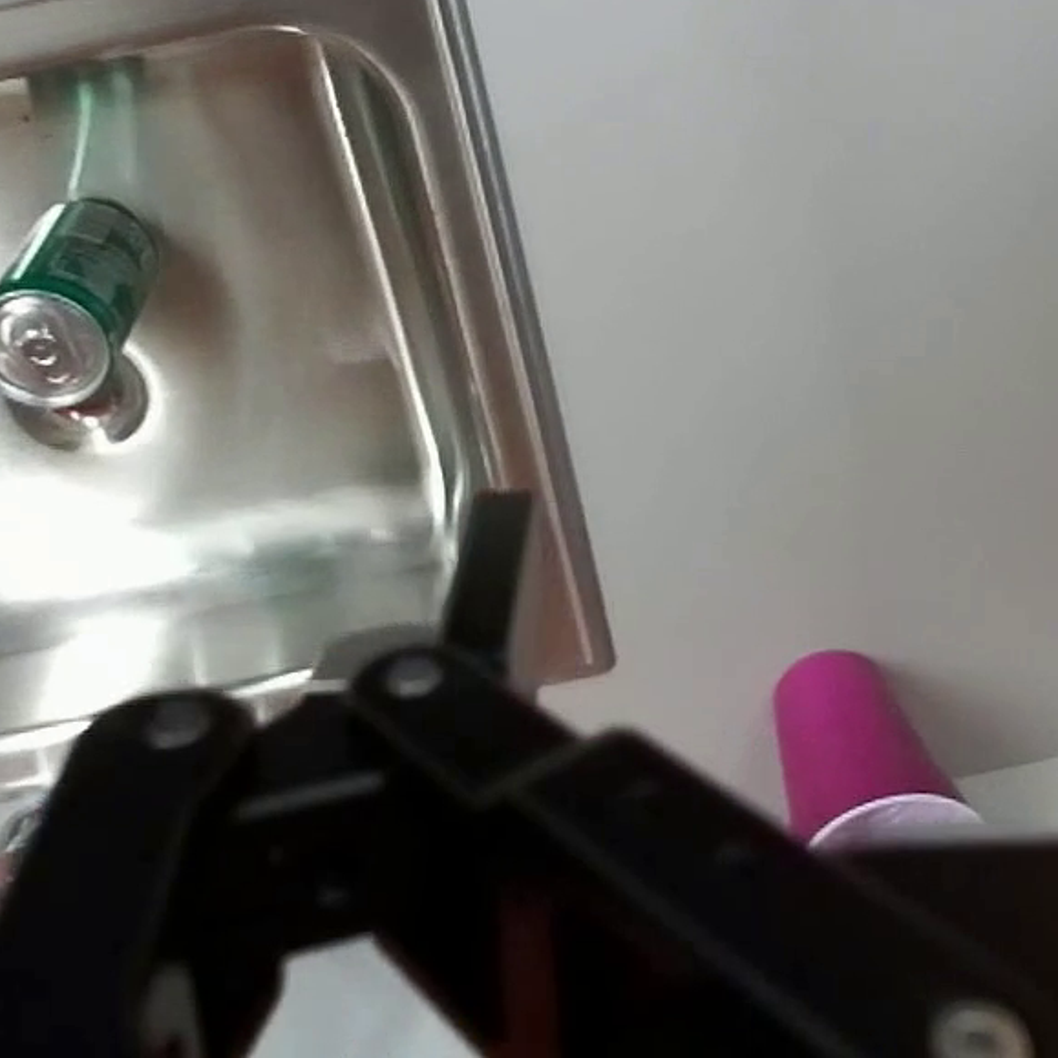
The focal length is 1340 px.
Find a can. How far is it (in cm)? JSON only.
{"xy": [70, 293], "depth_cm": 54.7}
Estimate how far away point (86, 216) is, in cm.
59.0
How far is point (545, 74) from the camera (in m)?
0.519
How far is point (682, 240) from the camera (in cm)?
56.0
